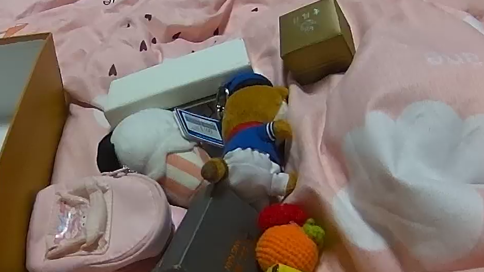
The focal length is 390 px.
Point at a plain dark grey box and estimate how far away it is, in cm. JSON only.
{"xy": [209, 260], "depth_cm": 25.5}
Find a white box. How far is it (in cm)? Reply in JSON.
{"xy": [194, 76], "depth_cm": 36.9}
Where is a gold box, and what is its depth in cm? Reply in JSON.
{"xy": [315, 34], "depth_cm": 30.2}
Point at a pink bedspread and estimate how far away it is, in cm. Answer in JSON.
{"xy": [453, 165], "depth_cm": 20.4}
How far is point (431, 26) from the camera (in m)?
0.277
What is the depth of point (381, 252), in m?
0.221
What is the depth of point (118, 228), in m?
0.294
